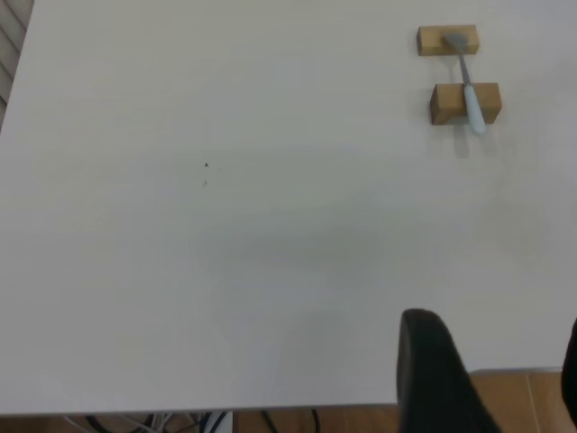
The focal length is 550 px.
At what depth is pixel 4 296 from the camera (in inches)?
19.71

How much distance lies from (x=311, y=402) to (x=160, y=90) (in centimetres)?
35.7

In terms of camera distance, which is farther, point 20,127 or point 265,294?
point 20,127

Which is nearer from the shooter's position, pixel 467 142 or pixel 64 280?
pixel 64 280

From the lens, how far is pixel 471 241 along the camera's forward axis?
0.506 meters

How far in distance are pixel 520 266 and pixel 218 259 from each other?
0.271 meters

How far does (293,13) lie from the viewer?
632 mm

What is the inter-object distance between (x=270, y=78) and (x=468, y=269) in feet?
0.935

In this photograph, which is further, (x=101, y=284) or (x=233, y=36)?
(x=233, y=36)

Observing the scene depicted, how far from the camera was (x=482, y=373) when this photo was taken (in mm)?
458

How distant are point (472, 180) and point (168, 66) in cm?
34.4

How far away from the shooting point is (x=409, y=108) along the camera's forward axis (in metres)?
0.571

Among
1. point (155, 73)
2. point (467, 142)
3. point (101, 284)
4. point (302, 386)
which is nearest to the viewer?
point (302, 386)

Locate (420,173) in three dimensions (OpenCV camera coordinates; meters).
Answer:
(0.123, -0.048, 0.538)

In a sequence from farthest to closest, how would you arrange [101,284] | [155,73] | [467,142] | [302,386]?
[155,73] → [467,142] → [101,284] → [302,386]

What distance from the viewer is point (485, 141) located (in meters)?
0.551

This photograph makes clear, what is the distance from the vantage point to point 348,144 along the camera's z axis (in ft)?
1.822

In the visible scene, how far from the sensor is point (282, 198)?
53.3 cm

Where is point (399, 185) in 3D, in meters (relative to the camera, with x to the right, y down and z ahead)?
(0.102, -0.036, 0.534)

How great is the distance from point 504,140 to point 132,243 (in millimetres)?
375

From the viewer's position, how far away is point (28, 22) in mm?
656

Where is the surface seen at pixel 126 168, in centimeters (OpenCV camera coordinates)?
(-16.7, -5.5, 55.3)

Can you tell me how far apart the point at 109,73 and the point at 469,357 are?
0.464 m
